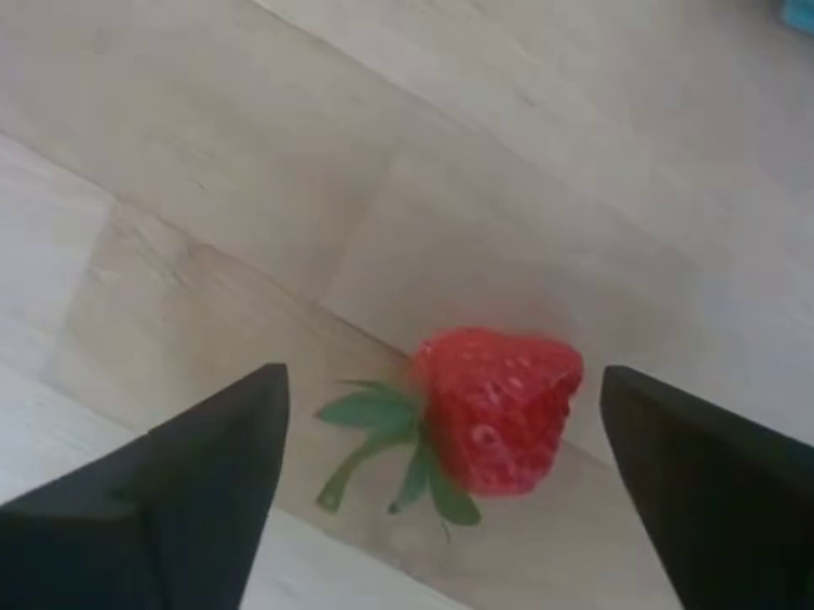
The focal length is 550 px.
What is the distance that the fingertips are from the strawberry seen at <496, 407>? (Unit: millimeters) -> approx 12 millimeters
